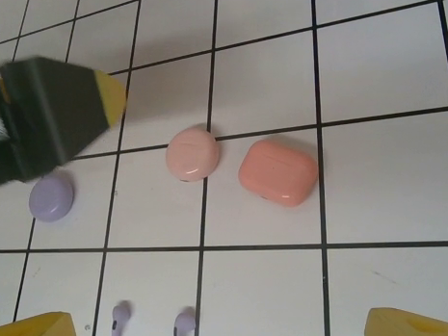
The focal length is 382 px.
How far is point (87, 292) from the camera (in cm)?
35.2
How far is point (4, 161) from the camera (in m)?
0.197
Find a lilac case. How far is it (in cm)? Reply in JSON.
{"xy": [52, 196], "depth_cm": 38.3}
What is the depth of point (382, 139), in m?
0.290
